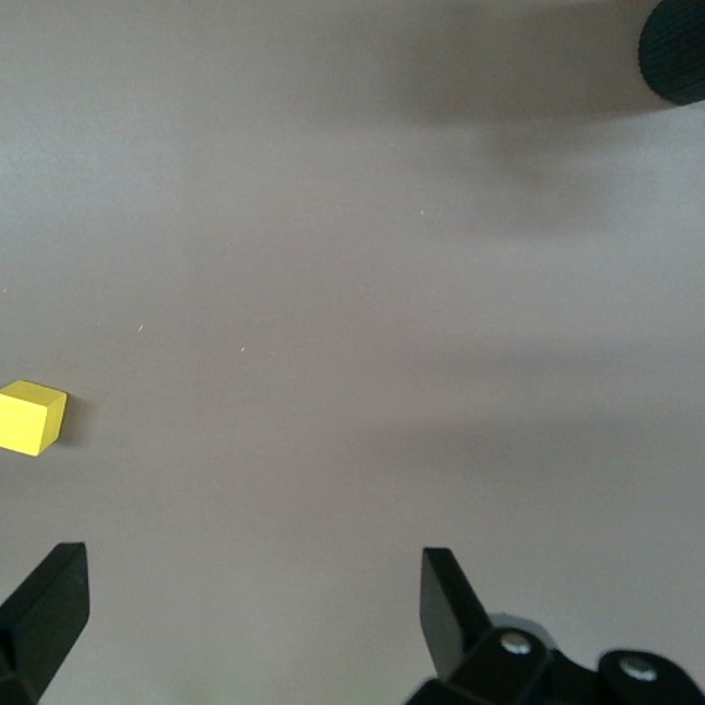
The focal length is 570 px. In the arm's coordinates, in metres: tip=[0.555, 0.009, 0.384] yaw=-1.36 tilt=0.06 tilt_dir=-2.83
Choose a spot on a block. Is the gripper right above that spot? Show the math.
Block: at (27, 410)
Going straight down, the gripper lands at: (279, 344)
Error right in the image ≈ -0.224 m
Error up in the image ≈ -0.049 m
Image right, in the arm's axes = (cos(yaw), sin(yaw)) = (cos(-1.36), sin(-1.36)) = (0.209, -0.978)
Image up, in the arm's axes = (-sin(yaw), cos(yaw)) = (0.978, 0.209)
Move = error right × image right + error up × image up = -0.224 × (0.209, -0.978) + (-0.049) × (0.978, 0.209) = (-0.095, 0.209) m
New position = tip + move = (0.555, 0.009) + (-0.095, 0.209) = (0.460, 0.218) m
Length of the move = √((-0.095)² + 0.209²) = 0.230 m
Lined up (within 0.02 m)? 0.230 ≥ 0.02, so no
